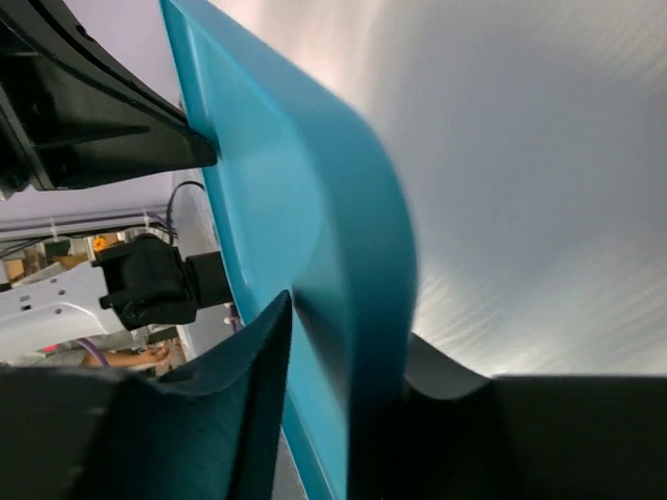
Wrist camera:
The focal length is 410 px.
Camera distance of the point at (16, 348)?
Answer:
Roughly 37 cm.
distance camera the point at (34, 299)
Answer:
Roughly 37 cm.
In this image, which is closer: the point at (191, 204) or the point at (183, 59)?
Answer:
The point at (183, 59).
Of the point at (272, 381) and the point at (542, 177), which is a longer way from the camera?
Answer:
The point at (542, 177).
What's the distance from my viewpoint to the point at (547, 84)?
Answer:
Roughly 16 cm.
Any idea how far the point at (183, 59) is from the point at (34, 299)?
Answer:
Roughly 31 cm.
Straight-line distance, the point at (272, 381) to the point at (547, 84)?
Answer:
Roughly 15 cm.
